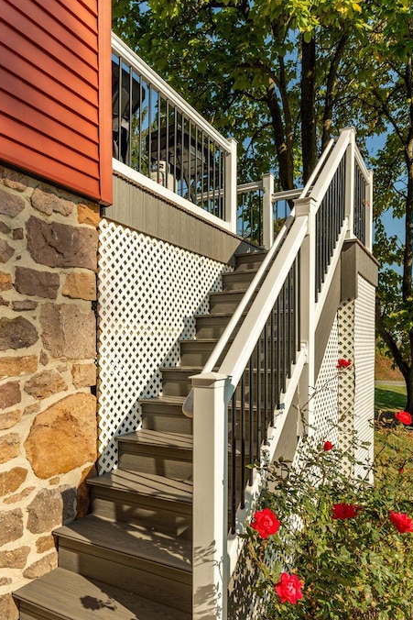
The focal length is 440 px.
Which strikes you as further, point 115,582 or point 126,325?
point 126,325

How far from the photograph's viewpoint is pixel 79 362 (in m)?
2.84

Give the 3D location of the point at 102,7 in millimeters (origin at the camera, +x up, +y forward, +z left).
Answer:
(2034, 3155, 711)

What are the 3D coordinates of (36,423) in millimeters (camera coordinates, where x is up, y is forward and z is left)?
(-660, 2520, 990)

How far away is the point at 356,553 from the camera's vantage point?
198 cm

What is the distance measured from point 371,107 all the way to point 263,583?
1025 cm

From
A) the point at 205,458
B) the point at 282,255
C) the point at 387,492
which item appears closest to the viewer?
the point at 205,458

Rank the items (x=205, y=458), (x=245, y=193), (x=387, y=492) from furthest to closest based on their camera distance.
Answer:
1. (x=245, y=193)
2. (x=387, y=492)
3. (x=205, y=458)

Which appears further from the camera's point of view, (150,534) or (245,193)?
(245,193)

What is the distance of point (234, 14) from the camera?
6.87m

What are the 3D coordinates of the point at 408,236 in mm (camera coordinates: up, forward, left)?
(1522, 9582, -4254)

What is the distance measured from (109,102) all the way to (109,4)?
2.30ft

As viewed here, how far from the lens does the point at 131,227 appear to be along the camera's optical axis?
343cm

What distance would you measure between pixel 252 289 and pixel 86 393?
1.27m

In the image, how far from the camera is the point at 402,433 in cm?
294

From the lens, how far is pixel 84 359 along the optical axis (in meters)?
2.88

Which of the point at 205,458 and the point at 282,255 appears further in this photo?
the point at 282,255

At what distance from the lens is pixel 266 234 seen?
6102 mm

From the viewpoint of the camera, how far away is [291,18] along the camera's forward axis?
5.45 meters

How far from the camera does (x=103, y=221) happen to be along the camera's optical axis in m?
3.18

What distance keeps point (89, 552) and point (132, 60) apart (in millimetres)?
3408

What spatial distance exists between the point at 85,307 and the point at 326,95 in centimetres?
694

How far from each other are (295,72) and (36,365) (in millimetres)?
8647
